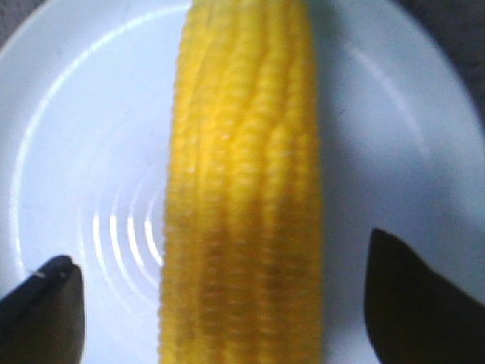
With respect to the gripper tips, the lateral displacement of the plate at <59, 170> is 64 mm left.
Depth aside, aligning with the corn at <240, 302> needs a move of 3 mm right and 12 mm down.
Looking down the gripper's axis, the fingertips are behind the plate at <59, 170> by 82 mm.
